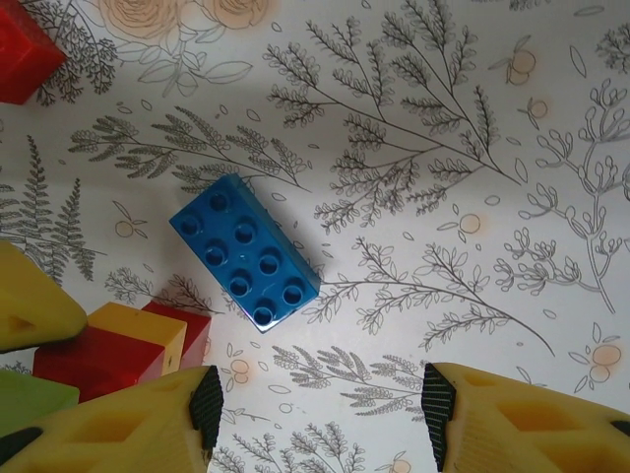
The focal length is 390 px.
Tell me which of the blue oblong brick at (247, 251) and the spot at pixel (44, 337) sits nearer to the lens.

spot at pixel (44, 337)

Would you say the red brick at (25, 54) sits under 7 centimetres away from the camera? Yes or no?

no

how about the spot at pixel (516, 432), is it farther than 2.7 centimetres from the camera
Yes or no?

yes

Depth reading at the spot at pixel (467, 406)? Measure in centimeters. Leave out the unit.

6.9

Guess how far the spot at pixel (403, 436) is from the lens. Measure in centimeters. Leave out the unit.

19.7

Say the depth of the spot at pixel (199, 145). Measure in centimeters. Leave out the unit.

17.1

